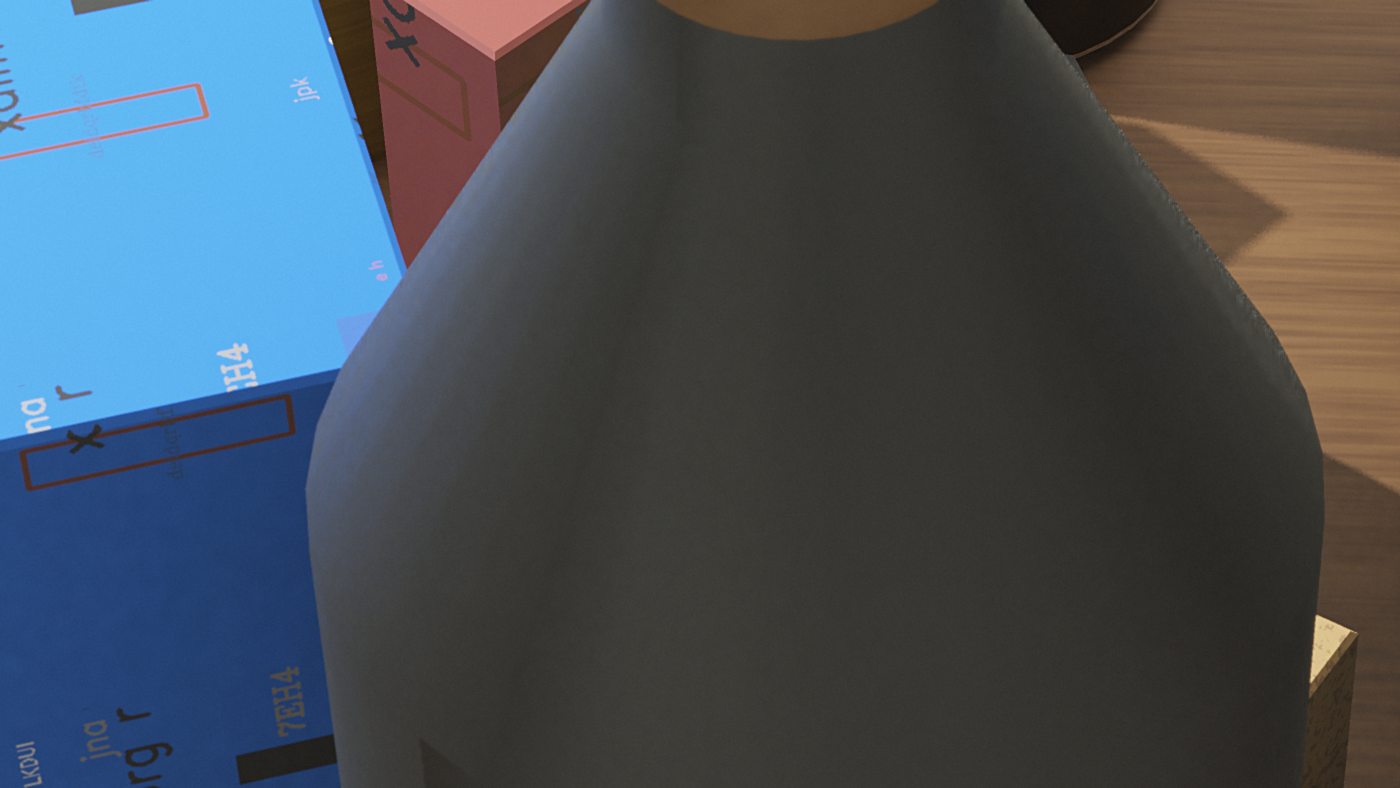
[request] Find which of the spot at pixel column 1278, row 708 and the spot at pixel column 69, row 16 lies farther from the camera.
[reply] The more distant is the spot at pixel column 69, row 16.
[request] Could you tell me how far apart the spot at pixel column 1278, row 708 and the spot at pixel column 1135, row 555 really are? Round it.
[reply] Just about 0.03m.
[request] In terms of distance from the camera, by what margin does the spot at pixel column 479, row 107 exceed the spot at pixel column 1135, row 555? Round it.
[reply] By about 0.32m.
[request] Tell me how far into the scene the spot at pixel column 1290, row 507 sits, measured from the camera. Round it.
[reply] 0.40m or so.
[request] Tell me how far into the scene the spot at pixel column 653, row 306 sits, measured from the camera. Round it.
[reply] Somewhere near 0.37m.
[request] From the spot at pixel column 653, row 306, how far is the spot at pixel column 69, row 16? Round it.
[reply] ~0.14m
